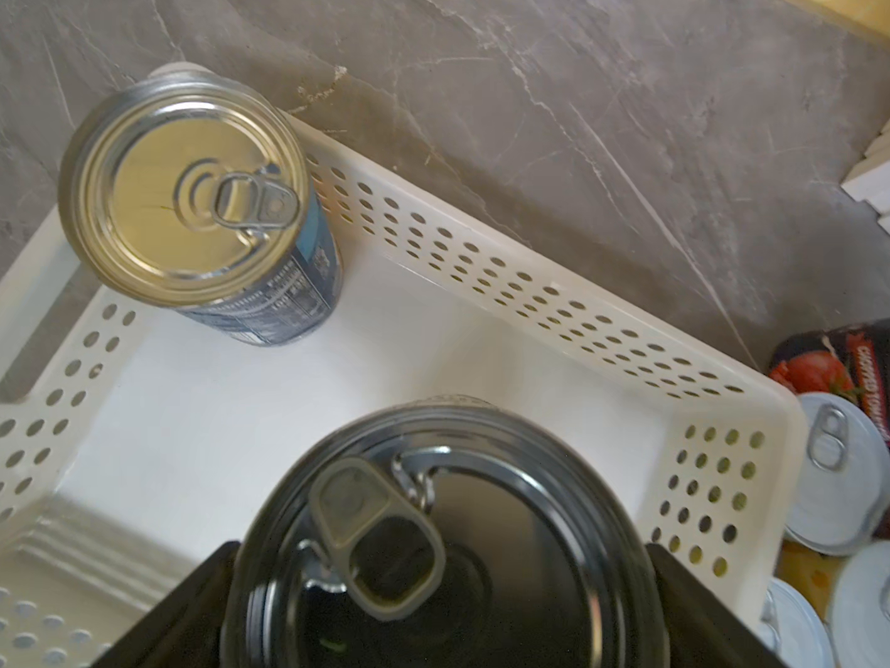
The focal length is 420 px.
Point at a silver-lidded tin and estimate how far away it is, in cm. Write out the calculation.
Position in the image: (193, 220)
Opposite edges: (168, 307), (254, 92)
Span in the image = √((254 - 168)² + (307 - 92)²) = 232 px
Physical span ≈ 8.4 cm
Depth = focal length × physical span / span in the image = 420 × 8.4 / 232 = 15.2 cm
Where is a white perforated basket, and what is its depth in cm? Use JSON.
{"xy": [22, 521], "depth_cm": 22.3}
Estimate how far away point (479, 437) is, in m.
0.08
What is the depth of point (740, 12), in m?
0.34
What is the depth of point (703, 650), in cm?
6.9
